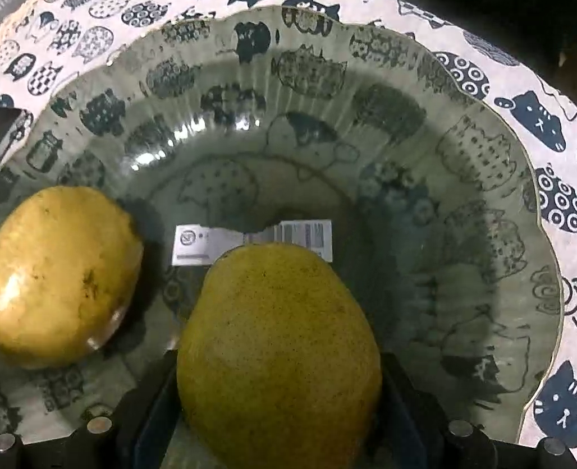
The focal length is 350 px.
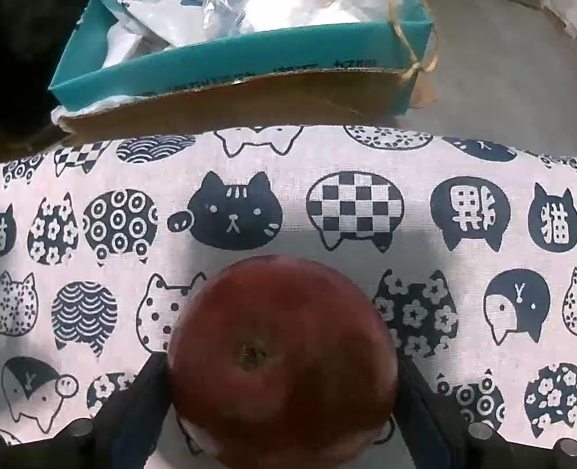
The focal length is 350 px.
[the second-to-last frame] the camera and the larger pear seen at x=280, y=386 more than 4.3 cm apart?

yes

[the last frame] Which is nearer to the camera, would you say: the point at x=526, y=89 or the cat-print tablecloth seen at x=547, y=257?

cat-print tablecloth seen at x=547, y=257

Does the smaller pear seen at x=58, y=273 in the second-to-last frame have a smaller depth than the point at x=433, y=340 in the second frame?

yes

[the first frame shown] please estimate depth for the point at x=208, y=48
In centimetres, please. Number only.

18.2

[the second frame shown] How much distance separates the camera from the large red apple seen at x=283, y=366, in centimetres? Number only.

7.9

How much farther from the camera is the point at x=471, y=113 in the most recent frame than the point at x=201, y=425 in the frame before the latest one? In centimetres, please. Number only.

59.8

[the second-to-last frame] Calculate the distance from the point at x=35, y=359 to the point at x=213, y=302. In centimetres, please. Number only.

8.0

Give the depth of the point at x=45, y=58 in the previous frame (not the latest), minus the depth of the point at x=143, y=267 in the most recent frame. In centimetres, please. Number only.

8.0

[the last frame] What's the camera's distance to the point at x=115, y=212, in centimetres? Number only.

14.5

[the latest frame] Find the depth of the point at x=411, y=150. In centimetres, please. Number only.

14.6

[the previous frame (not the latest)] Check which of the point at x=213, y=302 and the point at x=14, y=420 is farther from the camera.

point at x=14, y=420

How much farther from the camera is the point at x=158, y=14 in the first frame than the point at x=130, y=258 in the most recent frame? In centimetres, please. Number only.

7.3

